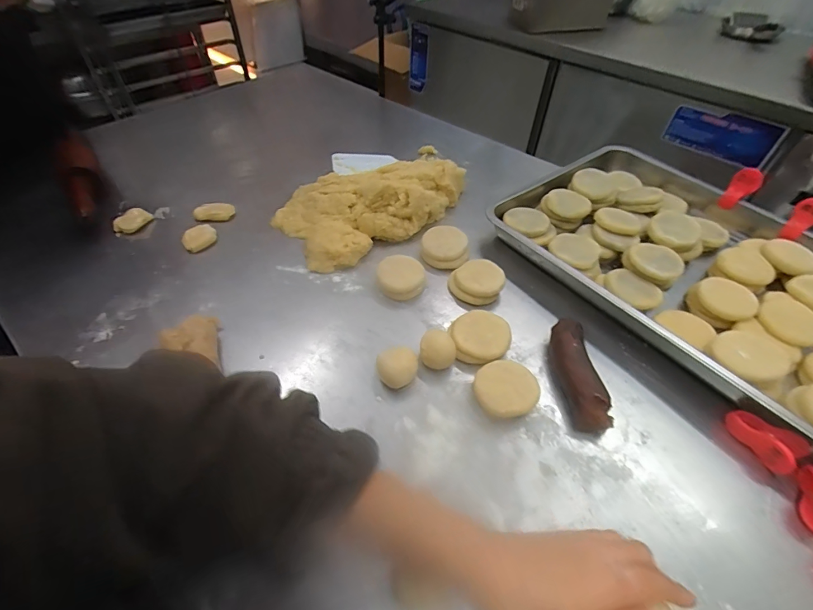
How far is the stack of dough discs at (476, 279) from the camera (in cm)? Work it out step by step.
Endpoints: (447, 282), (505, 282)
True span: about 7.4 cm
Apparent span = 505 - 447 = 58 px
Focal length: about 400 px
Distance = focal length * true span / apparent span = 400 * 7.4 / 58 = 51.0 cm
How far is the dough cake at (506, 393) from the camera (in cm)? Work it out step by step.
Endpoints: (472, 389), (540, 389)
True span: about 7.0 cm
Apparent span = 540 - 472 = 68 px
Distance = focal length * true span / apparent span = 400 * 7.0 / 68 = 41.2 cm
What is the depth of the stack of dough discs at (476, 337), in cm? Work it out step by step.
Endpoints: (448, 332), (511, 332)
True span: about 7.1 cm
Apparent span = 511 - 448 = 63 px
Distance = focal length * true span / apparent span = 400 * 7.1 / 63 = 45.1 cm
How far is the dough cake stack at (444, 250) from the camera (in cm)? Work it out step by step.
Endpoints: (420, 247), (468, 247)
True span: about 6.7 cm
Apparent span = 468 - 420 = 48 px
Distance = focal length * true span / apparent span = 400 * 6.7 / 48 = 55.8 cm
